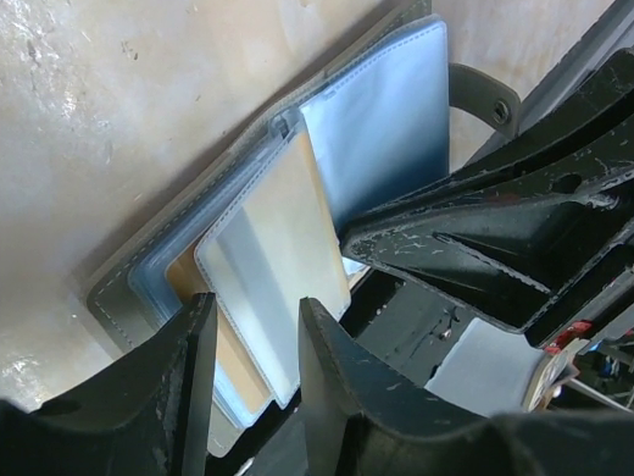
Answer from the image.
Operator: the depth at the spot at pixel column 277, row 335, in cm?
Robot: about 18.5 cm
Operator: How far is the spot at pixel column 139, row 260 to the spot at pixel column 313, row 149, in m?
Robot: about 0.068 m
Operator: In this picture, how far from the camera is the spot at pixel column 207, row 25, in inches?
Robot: about 5.3 in
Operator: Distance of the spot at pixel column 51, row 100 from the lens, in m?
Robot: about 0.109 m
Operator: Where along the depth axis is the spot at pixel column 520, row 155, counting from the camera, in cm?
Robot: about 20.2 cm
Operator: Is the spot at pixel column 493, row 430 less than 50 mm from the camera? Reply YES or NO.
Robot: YES
